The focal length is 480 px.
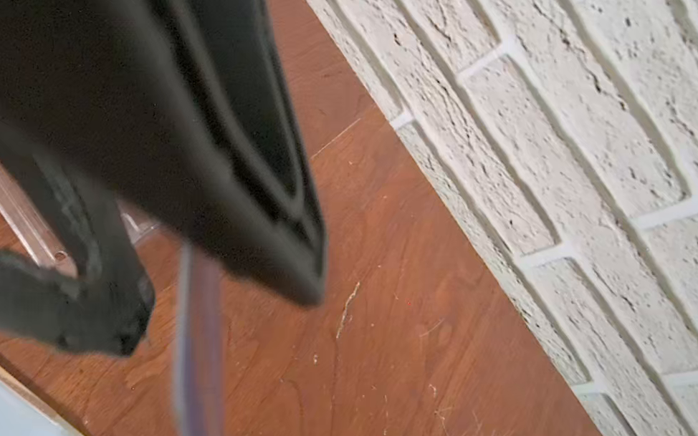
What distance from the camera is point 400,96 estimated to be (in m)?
0.464

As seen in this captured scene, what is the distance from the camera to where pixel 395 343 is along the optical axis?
0.386m

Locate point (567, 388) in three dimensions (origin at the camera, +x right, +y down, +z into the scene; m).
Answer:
(0.201, 0.155, 0.533)

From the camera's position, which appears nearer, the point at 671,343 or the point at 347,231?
the point at 347,231

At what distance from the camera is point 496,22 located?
1.335 feet

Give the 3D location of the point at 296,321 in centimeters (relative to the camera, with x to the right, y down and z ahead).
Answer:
(-3.8, 6.5, 32.5)

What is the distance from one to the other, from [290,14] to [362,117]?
0.106 m

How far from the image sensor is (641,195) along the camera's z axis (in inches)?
16.93

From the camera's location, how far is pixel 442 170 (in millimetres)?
484

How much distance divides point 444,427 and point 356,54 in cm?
30.3

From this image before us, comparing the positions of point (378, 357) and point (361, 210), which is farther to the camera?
point (361, 210)

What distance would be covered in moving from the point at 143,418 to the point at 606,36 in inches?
14.96

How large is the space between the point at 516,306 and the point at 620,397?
0.390 feet

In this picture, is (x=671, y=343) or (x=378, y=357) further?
(x=671, y=343)

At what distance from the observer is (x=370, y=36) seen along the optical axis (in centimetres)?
44.8

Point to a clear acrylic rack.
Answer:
(0, 184)

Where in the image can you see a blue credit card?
(199, 377)

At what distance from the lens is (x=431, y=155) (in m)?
0.480

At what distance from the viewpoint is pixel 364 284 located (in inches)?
15.14
